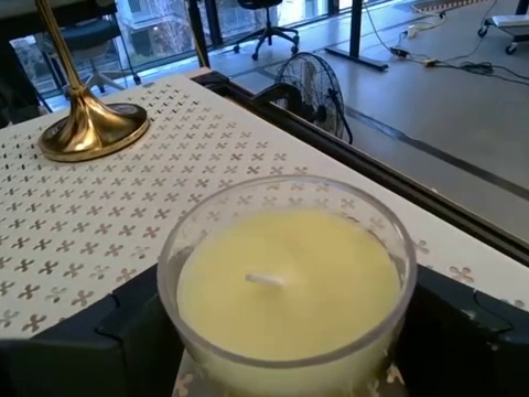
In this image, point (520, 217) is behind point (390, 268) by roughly 1.35m.
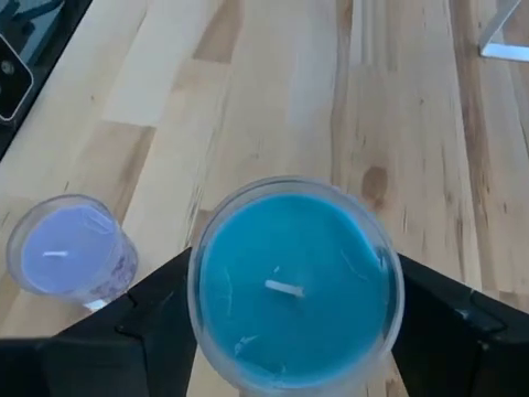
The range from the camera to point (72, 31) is 0.29m.
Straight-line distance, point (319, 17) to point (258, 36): 0.06m.
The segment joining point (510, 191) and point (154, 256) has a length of 0.24m.
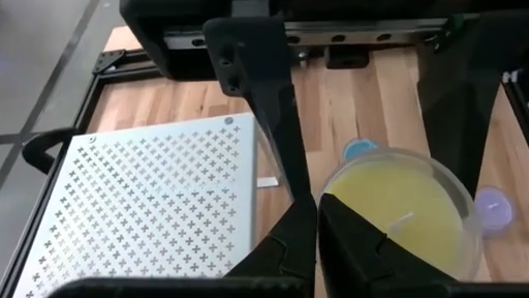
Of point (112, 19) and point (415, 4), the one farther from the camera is point (112, 19).
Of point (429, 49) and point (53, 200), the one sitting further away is point (53, 200).
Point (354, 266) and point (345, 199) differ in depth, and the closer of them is point (354, 266).
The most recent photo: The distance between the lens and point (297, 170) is 0.12m.
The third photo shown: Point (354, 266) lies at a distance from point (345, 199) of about 0.05m.
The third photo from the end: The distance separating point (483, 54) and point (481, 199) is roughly 1.64m.
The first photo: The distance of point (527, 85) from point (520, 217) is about 1.25m.
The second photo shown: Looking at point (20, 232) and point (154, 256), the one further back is point (154, 256).
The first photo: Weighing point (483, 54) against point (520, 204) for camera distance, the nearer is point (520, 204).
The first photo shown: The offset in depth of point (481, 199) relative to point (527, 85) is -0.68m.
